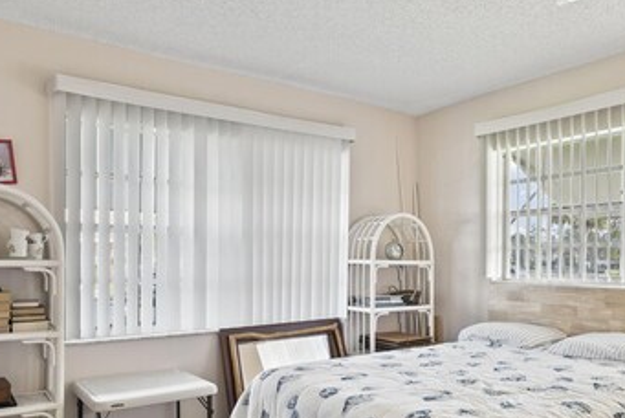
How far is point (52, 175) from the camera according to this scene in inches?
133

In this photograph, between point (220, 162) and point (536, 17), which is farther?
point (220, 162)

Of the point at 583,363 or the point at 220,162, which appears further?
the point at 220,162

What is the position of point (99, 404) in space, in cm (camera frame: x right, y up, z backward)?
(-110, -102, -283)

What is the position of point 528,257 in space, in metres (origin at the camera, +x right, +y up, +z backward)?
(1.67, -0.38, -4.03)

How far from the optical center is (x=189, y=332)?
3.72m

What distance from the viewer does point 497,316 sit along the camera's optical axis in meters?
4.12

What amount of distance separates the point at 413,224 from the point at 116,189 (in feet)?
8.30

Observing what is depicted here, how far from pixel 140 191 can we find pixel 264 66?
1243 mm

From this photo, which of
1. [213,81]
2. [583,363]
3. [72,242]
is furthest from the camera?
[213,81]

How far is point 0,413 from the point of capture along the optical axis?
8.94 ft

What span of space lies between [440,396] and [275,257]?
2158 mm

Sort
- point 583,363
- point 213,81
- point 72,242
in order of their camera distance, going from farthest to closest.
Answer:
point 213,81 > point 72,242 > point 583,363

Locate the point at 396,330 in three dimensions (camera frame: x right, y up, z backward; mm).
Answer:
(767, -1106, -4748)

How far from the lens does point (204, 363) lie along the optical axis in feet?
12.4

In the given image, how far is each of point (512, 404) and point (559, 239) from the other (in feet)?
6.82

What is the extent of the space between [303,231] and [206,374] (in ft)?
4.26

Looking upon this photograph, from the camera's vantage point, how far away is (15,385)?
3.20 meters

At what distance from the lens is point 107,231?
11.5 ft

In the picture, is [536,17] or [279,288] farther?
[279,288]

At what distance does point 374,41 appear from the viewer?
353cm

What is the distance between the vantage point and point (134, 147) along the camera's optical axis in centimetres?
364

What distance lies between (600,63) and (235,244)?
112 inches
